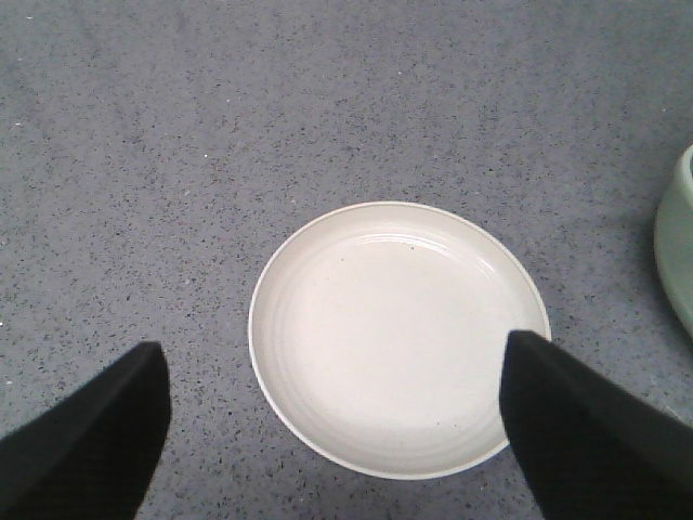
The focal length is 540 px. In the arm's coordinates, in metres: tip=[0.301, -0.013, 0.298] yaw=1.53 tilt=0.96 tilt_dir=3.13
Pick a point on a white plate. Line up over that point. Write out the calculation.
White plate: pixel (386, 308)
Where the gripper would land: (335, 509)
Offset right in the picture: about 0.036 m
Offset up in the picture: about 0.125 m
Picture right, in the arm's axes = (cos(yaw), sin(yaw)) = (cos(1.53), sin(1.53)) = (0.041, 0.999)
Picture up, in the arm's axes = (-sin(yaw), cos(yaw)) = (-0.999, 0.041)
Move = offset right * picture right + offset up * picture up = 0.036 * (0.041, 0.999) + 0.125 * (-0.999, 0.041) = (-0.123, 0.041) m
New position = tip + move = (0.301, -0.013) + (-0.123, 0.041) = (0.178, 0.028) m
Length of the move = sqrt((-0.123)^2 + 0.041^2) = 0.130 m
Lined up to begin with (within 0.02 m)? 0.130 >= 0.02, so no
